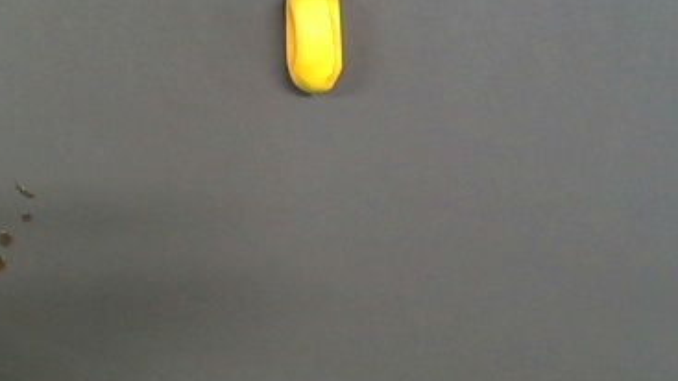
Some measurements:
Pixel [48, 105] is 0.00 m above the tabletop.
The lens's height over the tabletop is 0.58 m.
